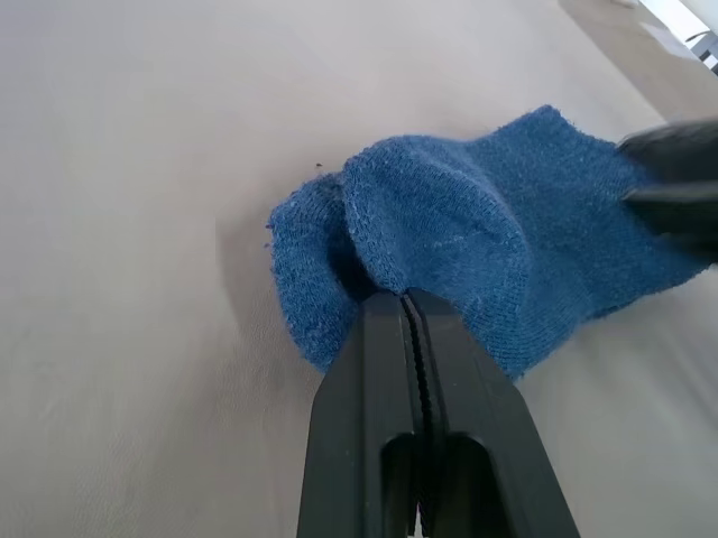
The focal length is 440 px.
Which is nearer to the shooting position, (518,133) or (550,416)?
(550,416)

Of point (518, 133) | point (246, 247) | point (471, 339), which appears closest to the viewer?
point (471, 339)

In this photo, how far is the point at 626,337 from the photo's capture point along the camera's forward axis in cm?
15.4

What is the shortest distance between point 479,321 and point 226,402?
6.2 cm

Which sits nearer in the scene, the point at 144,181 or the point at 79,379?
the point at 79,379

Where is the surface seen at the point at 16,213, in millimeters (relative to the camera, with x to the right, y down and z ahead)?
(-72, -12, 90)

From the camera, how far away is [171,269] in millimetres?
98

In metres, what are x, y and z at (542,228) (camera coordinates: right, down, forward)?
(0.063, -0.014, 0.154)

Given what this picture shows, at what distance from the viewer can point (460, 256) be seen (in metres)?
0.115

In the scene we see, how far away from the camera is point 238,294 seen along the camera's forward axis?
99 mm

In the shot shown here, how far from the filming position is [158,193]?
107mm

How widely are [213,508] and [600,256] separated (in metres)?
0.142

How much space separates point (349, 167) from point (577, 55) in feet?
1.007

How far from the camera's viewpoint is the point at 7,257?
85mm

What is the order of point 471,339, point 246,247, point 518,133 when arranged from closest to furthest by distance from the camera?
point 471,339
point 246,247
point 518,133

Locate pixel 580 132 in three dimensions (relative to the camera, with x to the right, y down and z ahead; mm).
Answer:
(90, -56, 180)

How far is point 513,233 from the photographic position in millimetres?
118

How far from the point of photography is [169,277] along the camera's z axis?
97 mm

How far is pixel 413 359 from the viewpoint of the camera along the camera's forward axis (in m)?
0.073

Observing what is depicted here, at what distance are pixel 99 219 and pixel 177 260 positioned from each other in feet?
0.064

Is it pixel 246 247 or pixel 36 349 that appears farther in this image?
pixel 246 247

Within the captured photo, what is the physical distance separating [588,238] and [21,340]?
0.537 feet

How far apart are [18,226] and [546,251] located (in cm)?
14.6
